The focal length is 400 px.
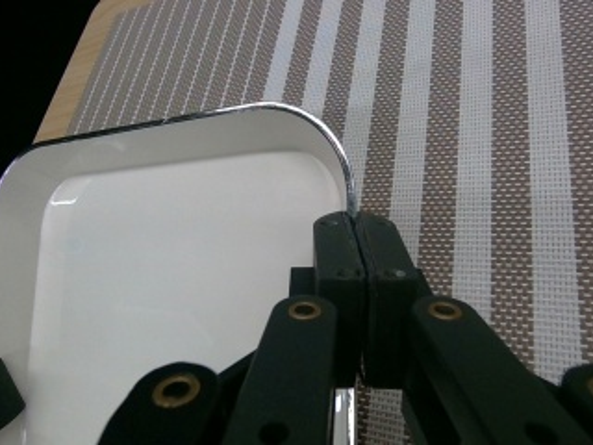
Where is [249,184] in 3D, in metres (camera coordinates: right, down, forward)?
(-0.017, -0.014, 0.147)

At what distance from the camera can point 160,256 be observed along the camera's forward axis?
15.6 centimetres

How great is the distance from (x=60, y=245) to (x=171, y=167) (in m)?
0.06

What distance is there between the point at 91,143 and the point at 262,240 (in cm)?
8.6

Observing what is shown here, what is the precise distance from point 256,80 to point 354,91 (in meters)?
0.06

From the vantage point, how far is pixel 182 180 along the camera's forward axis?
0.16 m

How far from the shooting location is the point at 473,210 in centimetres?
12.9

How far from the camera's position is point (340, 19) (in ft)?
0.62

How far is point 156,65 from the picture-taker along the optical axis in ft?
0.81

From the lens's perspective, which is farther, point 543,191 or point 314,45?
point 314,45

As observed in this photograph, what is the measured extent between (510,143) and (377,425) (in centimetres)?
10.0

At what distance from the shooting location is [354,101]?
0.17 meters

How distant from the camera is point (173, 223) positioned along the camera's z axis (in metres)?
0.16

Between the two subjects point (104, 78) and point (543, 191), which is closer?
point (543, 191)

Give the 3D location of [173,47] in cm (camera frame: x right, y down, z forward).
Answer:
(-7.4, -10.6, 24.6)

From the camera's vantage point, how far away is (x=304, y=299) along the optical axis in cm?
7.3

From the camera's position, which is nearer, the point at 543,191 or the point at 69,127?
the point at 543,191

